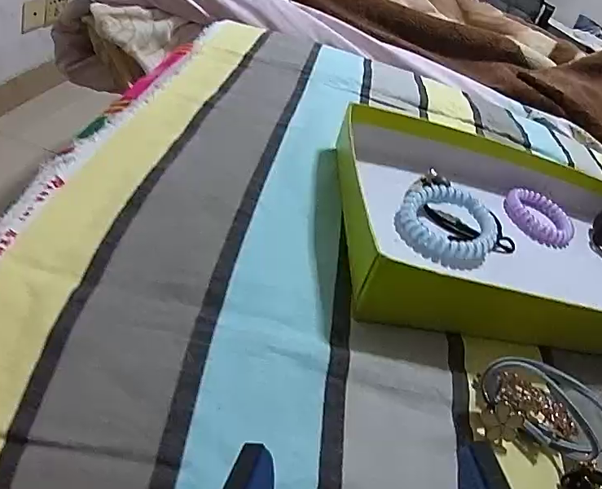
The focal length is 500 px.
What depth would a depth sensor at the camera report for pixel (419,28)?
(A) 1098 mm (B) 767 mm (C) 1571 mm (D) 2250 mm
=> (B)
What depth would a depth sensor at the camera report for pixel (81,170)?
(A) 384 mm (B) 627 mm (C) 236 mm
=> (C)
What depth would a depth sensor at the camera report for pixel (594,310)?
(A) 874 mm (B) 414 mm (C) 196 mm
=> (C)
